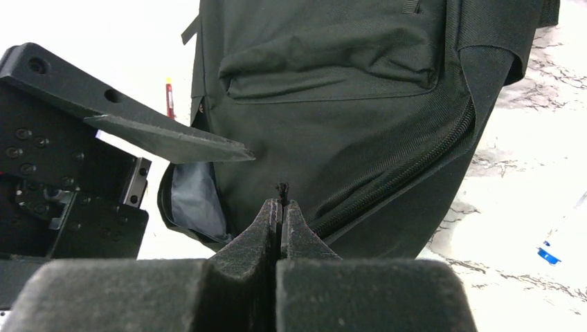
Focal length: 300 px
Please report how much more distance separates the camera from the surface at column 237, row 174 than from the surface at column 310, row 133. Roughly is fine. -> 5 centimeters
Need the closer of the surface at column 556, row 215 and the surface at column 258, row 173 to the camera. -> the surface at column 556, row 215
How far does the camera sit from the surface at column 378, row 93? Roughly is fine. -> 26 centimeters
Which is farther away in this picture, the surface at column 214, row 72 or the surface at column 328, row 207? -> the surface at column 214, row 72
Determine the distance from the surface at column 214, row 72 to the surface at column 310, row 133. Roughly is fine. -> 14 centimeters
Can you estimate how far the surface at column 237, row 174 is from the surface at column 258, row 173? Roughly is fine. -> 3 centimeters
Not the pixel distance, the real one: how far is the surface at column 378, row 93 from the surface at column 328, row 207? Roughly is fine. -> 12 centimeters
